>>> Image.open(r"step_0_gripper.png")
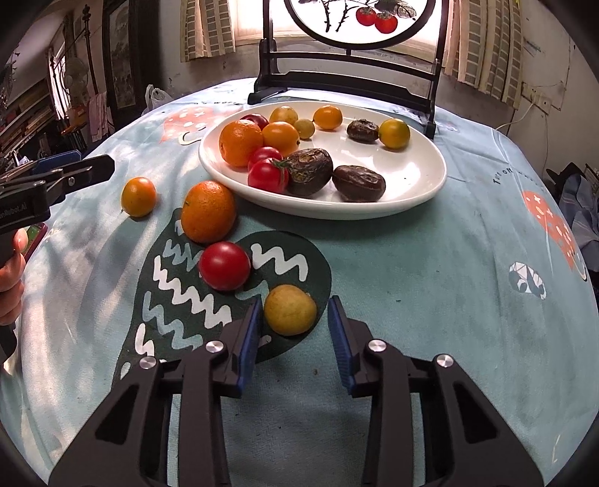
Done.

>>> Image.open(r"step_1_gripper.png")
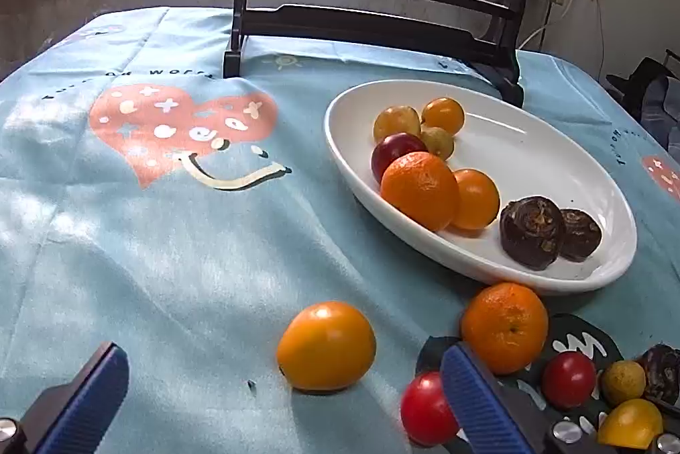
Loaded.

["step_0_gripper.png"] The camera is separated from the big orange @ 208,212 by 14cm.
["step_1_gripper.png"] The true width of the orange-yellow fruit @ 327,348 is 4cm.
